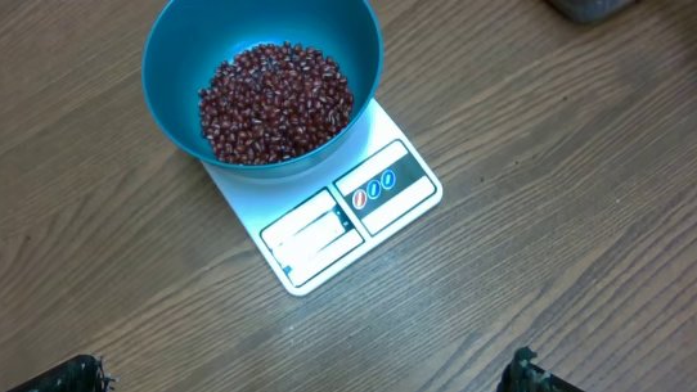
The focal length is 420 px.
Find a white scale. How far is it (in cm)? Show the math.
Position in the image: (319, 213)
Edge pixels: (248, 233), (401, 131)
Apparent span = √((401 − 248)² + (233 − 131)²) = 184 px
Real span ≈ 15.4 cm
Depth = focal length × real span ÷ apparent span = 420 × 15.4 ÷ 184 = 35.2 cm
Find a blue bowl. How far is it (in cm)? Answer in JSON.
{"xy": [205, 30], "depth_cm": 33.3}
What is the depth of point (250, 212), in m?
0.348
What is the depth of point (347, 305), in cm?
34.3
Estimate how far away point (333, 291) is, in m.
0.347
